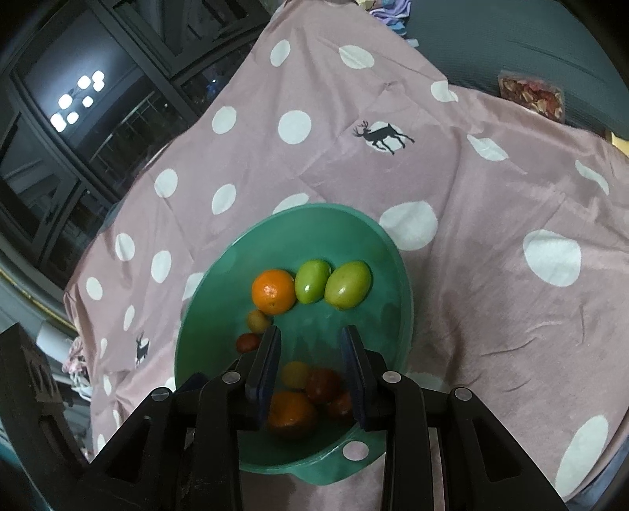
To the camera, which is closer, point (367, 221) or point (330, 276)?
point (367, 221)

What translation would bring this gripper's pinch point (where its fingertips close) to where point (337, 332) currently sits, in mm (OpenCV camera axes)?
(19, 18, 79)

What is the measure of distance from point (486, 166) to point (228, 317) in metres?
0.355

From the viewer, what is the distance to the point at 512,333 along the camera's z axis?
0.431 ft

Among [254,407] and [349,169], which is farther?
[349,169]

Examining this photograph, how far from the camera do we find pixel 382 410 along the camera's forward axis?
0.223 ft

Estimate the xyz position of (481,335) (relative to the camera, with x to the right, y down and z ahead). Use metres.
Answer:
(0.123, 0.048, 0.143)

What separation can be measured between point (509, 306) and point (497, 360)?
0.047 m

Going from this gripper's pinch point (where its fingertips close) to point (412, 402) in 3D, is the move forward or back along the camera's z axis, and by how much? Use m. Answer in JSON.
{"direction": "back", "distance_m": 0.065}

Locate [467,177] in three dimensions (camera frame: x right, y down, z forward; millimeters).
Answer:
(176, -105, 223)

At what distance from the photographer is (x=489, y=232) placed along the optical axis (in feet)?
0.610

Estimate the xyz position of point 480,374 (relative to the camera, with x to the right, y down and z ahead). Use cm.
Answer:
(11.4, 7.1, 12.6)

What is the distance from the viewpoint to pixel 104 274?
0.477 m

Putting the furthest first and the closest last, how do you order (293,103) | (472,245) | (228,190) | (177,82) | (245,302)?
(177,82), (228,190), (293,103), (245,302), (472,245)

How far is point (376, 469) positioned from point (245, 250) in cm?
22.5

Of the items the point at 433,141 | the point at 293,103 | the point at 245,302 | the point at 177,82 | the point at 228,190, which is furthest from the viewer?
the point at 177,82

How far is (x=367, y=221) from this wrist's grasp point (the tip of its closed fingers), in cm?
8.1

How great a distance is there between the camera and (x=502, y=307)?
146 millimetres

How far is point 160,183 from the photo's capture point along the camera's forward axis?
18.12 inches

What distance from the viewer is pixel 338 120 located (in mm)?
367

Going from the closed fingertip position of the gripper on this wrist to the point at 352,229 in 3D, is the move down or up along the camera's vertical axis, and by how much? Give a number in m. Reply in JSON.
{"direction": "up", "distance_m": 0.068}

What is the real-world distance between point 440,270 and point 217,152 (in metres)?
0.482

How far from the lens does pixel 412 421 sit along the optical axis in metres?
0.056

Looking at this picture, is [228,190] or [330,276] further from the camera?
[228,190]

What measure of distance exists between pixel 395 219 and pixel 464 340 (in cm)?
15.1

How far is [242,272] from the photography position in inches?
9.59

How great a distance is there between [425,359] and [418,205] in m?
0.168
